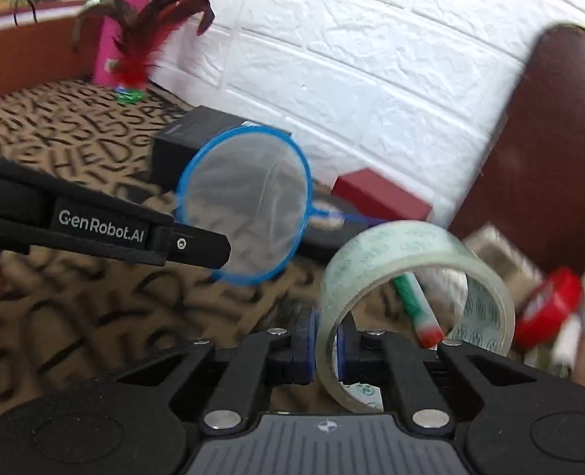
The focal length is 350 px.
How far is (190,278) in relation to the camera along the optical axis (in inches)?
8.26

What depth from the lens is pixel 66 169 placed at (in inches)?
10.29

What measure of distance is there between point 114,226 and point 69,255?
131mm

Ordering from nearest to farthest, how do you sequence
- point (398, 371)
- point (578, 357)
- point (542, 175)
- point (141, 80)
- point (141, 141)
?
point (398, 371) < point (578, 357) < point (542, 175) < point (141, 141) < point (141, 80)

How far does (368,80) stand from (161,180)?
8.45 inches

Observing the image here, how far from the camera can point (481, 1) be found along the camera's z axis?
22.8 centimetres

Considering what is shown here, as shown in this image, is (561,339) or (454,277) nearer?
(561,339)

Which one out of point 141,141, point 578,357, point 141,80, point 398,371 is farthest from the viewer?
point 141,80

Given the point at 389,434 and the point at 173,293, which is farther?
the point at 173,293

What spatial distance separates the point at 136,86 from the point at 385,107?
1.038ft

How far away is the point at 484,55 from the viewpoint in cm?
24.9

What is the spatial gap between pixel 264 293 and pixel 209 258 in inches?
3.50

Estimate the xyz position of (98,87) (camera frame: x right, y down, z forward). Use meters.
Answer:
(-0.284, -0.210, 0.422)

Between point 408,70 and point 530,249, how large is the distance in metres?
0.20

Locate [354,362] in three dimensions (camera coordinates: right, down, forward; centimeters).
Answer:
(1.6, 3.3, 8.9)

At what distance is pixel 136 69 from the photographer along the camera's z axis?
389 millimetres

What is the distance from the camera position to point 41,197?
86 mm

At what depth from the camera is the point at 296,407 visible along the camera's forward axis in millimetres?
161

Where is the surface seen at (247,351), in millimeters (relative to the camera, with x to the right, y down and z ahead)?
(-12, 28, 85)

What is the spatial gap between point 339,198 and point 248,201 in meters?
0.12

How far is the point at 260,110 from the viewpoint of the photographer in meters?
0.41

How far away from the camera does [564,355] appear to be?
0.17m

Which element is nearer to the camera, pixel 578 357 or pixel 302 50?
pixel 578 357
